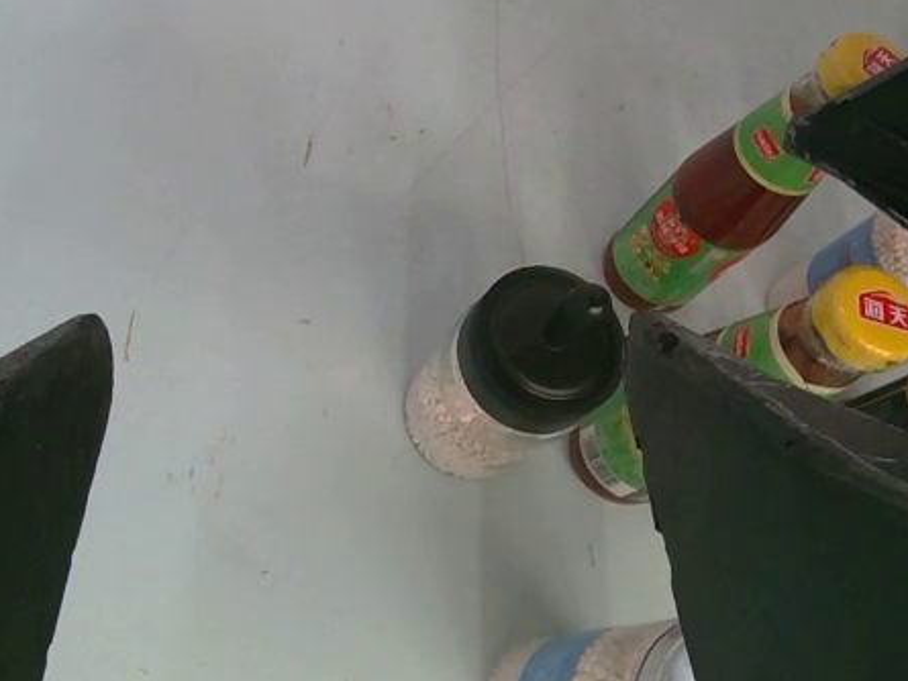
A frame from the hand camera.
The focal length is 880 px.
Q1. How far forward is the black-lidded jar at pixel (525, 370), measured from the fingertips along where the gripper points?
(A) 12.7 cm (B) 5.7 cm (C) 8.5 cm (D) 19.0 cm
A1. (C) 8.5 cm

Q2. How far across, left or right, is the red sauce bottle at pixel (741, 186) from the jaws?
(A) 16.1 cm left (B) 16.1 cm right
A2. (B) 16.1 cm right

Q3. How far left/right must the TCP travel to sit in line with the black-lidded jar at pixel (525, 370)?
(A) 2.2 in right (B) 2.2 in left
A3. (A) 2.2 in right

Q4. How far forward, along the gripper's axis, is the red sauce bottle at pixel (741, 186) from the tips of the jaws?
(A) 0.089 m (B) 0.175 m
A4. (B) 0.175 m

